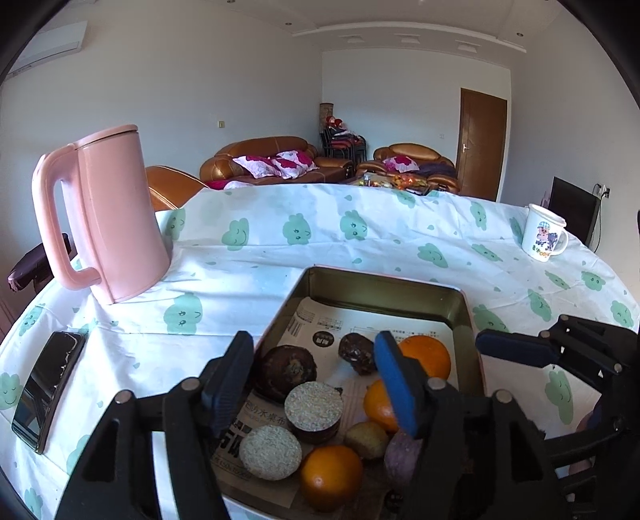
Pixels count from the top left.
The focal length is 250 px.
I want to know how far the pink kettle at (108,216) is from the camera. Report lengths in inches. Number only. 8.2
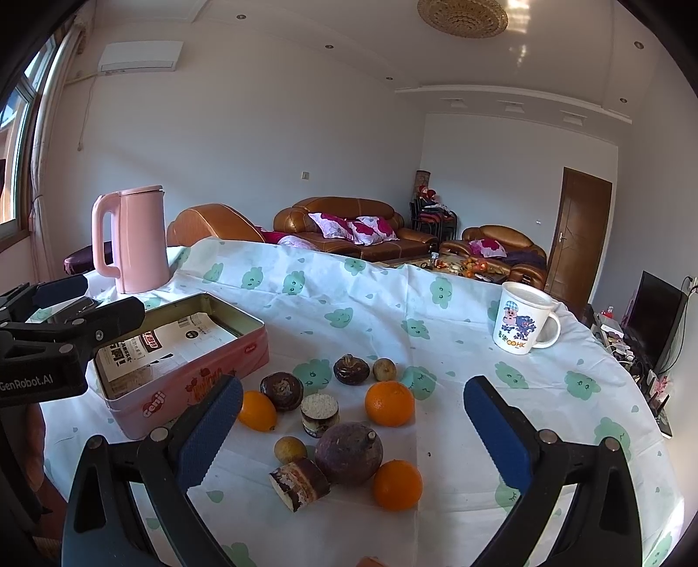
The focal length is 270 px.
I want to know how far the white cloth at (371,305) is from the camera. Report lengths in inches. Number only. 19.0
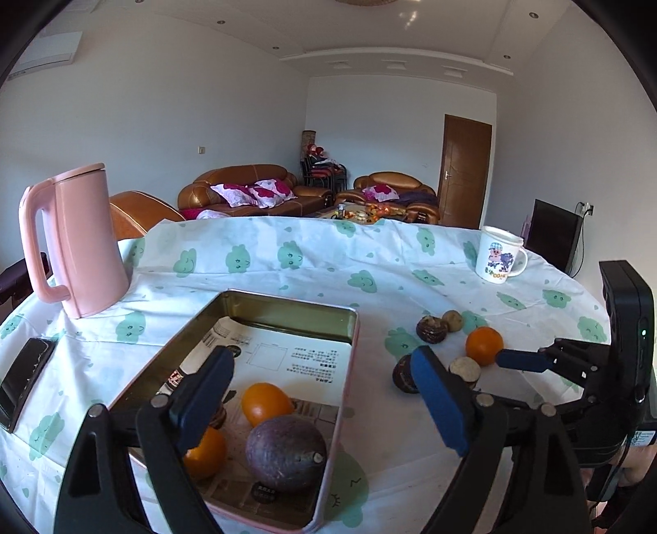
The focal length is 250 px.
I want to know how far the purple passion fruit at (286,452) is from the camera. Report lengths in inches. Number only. 4.3
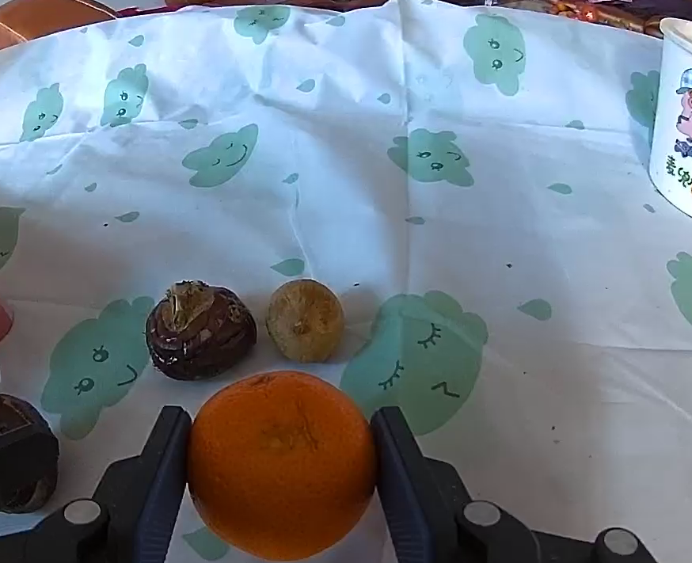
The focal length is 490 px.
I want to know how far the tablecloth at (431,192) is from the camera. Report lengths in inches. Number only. 9.3
